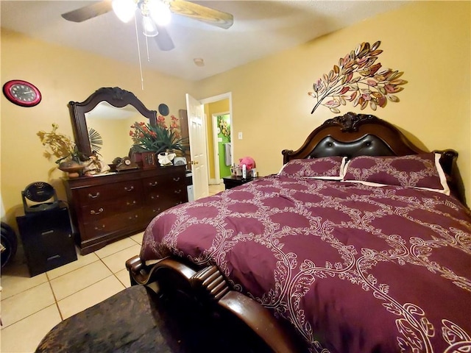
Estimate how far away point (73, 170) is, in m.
2.094
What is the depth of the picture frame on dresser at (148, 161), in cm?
272.9
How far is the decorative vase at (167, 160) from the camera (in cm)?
289.6
